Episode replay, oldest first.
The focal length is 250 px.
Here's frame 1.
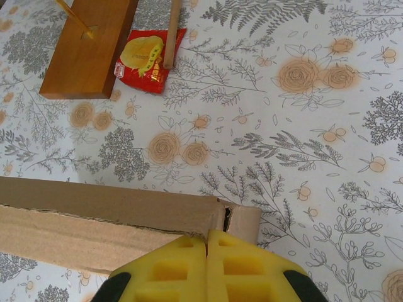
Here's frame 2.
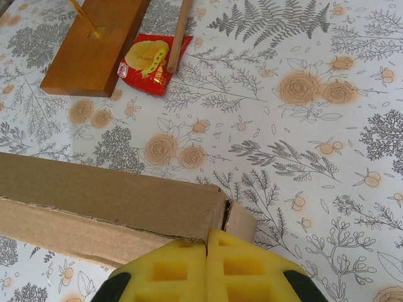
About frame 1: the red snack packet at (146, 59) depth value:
12.5 inches
